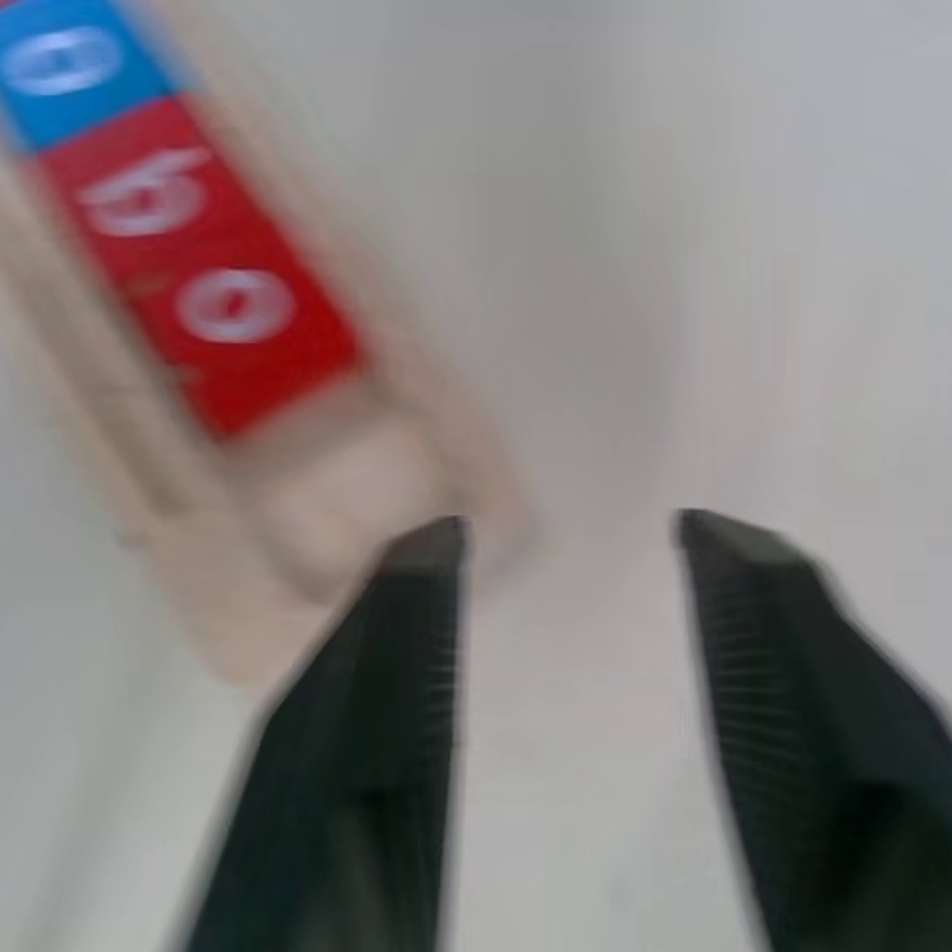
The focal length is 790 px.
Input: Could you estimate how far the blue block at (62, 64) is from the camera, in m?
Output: about 0.140 meters
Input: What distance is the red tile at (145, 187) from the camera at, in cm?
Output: about 13.5 centimeters
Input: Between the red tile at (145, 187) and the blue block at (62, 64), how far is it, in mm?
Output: about 30 millimeters
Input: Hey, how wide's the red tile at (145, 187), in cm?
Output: about 2.7 centimeters
